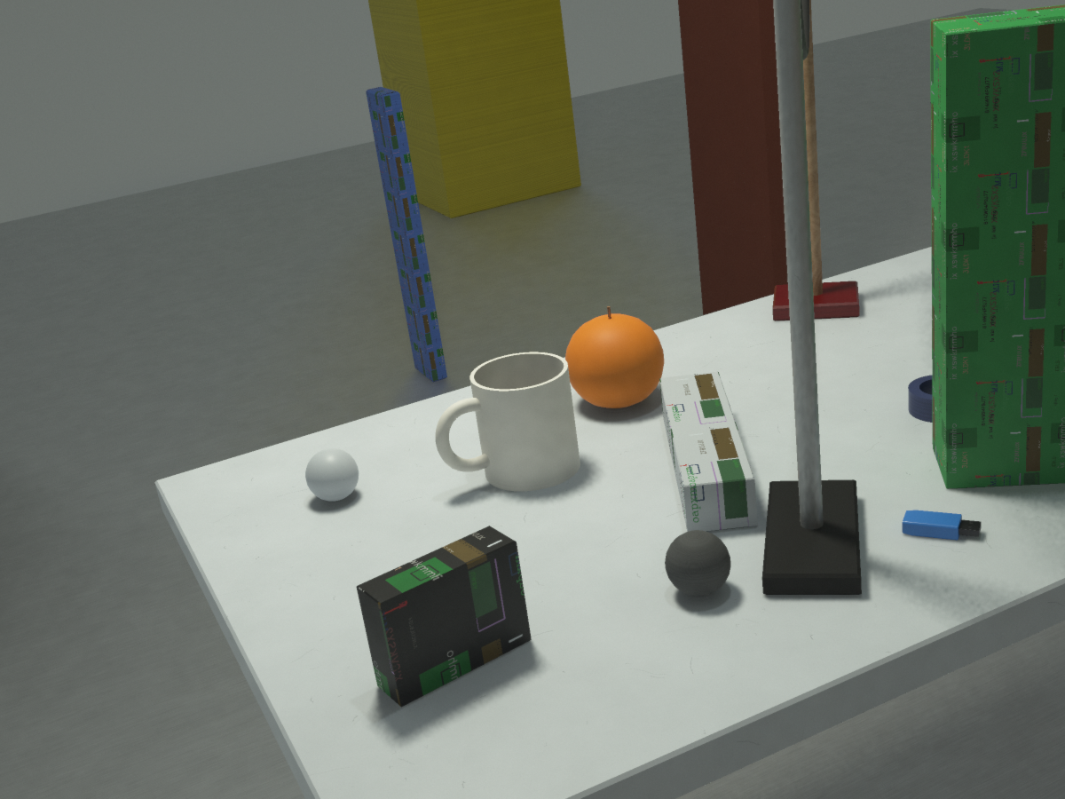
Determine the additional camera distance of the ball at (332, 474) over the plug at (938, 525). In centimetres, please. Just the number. 13.9
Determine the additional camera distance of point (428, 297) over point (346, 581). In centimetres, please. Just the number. 186.9
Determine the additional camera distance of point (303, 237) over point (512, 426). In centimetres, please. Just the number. 316.5
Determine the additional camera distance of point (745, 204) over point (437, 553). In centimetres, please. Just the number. 160.1
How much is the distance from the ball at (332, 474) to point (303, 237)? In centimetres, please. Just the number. 324.7
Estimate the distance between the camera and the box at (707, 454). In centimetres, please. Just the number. 87.1
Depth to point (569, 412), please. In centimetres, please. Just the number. 93.3
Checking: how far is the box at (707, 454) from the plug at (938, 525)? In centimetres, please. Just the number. 15.9
